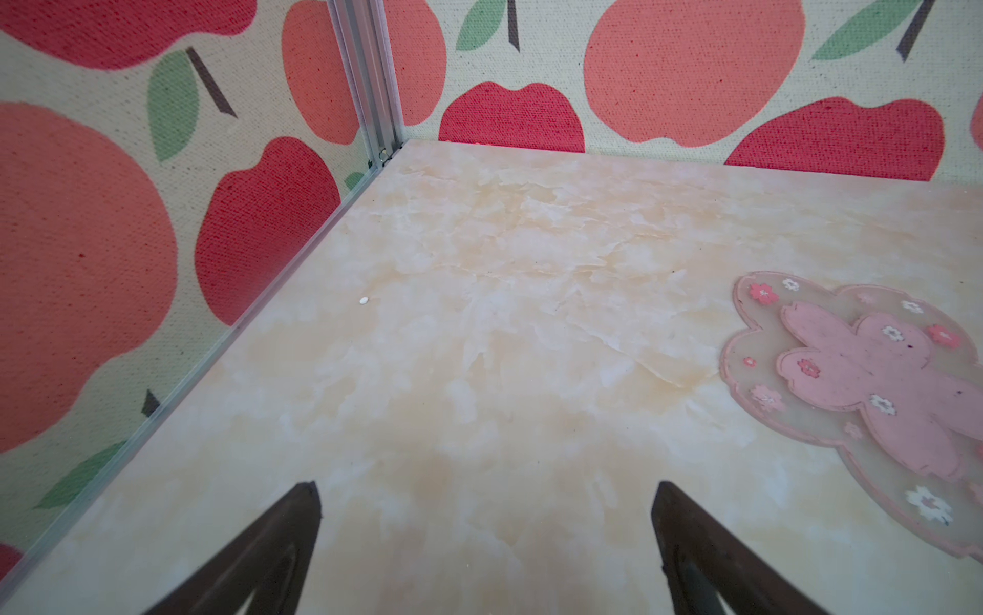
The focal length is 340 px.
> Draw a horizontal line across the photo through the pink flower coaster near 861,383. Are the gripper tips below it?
yes
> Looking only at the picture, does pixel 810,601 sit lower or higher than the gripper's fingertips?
lower
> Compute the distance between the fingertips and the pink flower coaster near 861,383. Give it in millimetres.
about 226 mm
